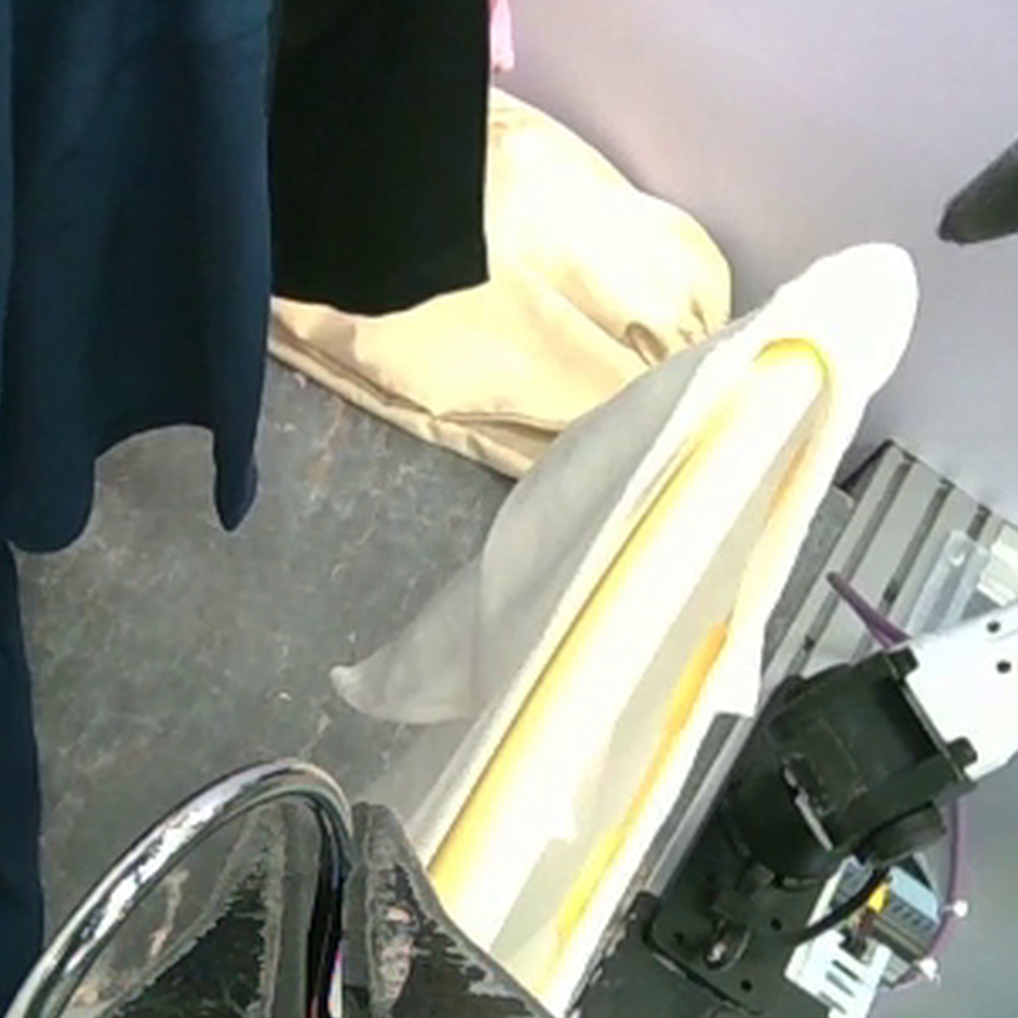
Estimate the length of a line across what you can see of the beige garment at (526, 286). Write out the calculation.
True size: about 21.2 cm
Edges: (390, 419), (631, 186)
Size in the image = sqrt((631 - 390)^2 + (419 - 186)^2) = 335 px
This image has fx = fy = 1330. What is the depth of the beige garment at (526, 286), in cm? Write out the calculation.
Depth = focal length * true size / size in the image = 1330 * 21.2 / 335 = 84.2 cm
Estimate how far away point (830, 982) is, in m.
0.671
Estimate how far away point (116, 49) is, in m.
0.361
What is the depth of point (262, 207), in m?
0.399
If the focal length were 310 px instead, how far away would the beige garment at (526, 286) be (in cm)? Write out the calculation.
Depth = focal length * true size / size in the image = 310 * 21.2 / 335 = 19.6 cm
